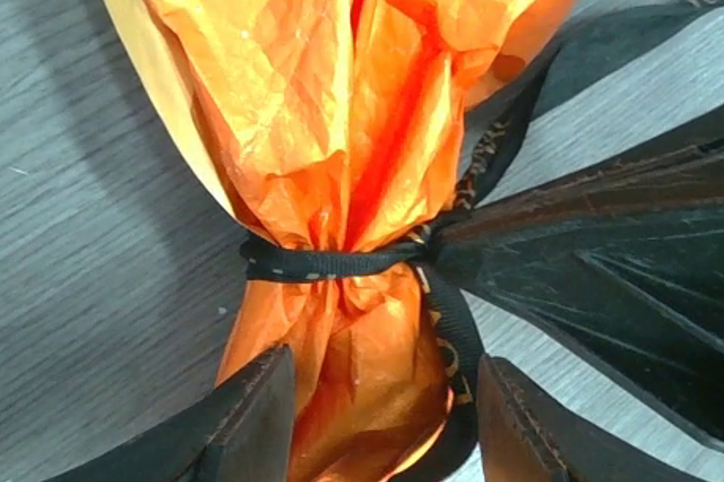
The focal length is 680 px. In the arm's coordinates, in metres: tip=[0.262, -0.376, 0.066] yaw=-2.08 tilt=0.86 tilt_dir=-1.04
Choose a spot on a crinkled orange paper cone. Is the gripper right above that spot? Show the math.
Crinkled orange paper cone: pixel (350, 16)
Where the gripper would land: (374, 363)
Offset right in the picture: about -0.004 m
Offset up in the picture: about 0.073 m
Picture right, in the arm's axes = (cos(yaw), sin(yaw)) = (cos(-2.08), sin(-2.08)) = (-0.487, -0.873)
Picture up, in the arm's axes = (-sin(yaw), cos(yaw)) = (0.873, -0.487)
Move = offset right * picture right + offset up * picture up = -0.004 * (-0.487, -0.873) + 0.073 * (0.873, -0.487) = (0.066, -0.032) m
New position = tip + move = (0.262, -0.376) + (0.066, -0.032) = (0.328, -0.408) m
Length of the move = sqrt(0.066^2 + (-0.032)^2) = 0.073 m
Lined up (within 0.02 m)? 0.073 >= 0.02, so no
